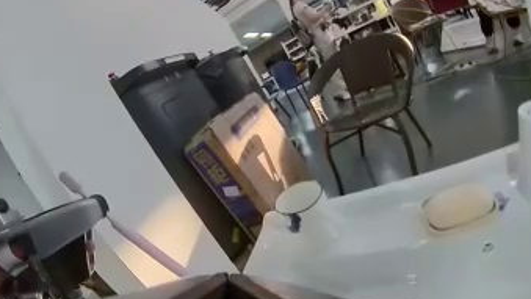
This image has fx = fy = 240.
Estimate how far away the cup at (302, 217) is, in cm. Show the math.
True span: about 5.9 cm
Opposite edges: (288, 225), (326, 206)
Span in the image = sqrt((326 - 288)^2 + (225 - 206)^2) = 42 px
Depth = focal length * true span / span in the image = 240 * 5.9 / 42 = 33.7 cm
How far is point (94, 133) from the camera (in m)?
0.470
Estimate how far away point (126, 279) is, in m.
0.467
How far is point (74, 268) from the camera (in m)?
0.205
